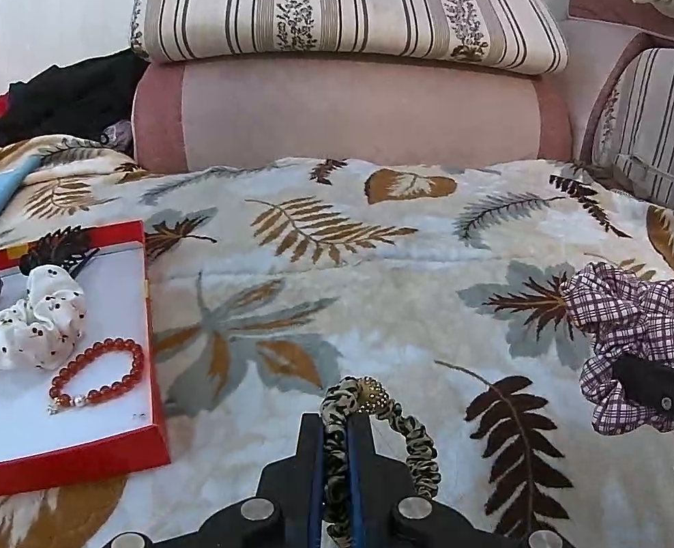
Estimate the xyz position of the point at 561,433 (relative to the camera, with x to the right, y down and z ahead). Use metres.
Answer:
(0.133, 0.091, 0.208)

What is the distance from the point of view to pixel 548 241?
42.9cm

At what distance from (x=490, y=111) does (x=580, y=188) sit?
210mm

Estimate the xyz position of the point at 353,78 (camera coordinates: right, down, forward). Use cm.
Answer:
(2.6, -31.8, 62.9)

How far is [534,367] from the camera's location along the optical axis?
26.0cm

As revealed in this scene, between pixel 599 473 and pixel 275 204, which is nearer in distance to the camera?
pixel 599 473

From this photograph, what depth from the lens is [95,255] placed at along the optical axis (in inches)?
13.93

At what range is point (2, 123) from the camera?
629mm

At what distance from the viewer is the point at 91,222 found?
17.07 inches

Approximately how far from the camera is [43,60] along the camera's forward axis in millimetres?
723

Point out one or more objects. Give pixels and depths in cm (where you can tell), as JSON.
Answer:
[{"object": "leopard-print hair band", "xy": [411, 441]}, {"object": "white dotted scrunchie", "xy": [33, 325], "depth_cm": 21.3}, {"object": "red bead bracelet", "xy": [101, 372]}]

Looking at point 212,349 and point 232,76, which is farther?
point 232,76

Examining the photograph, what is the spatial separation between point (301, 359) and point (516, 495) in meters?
0.15

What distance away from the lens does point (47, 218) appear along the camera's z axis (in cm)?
44.6

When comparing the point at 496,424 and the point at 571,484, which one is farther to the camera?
the point at 496,424

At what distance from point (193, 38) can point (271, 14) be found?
0.402 feet

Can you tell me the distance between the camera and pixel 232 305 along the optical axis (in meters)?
0.31

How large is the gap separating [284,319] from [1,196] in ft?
1.63
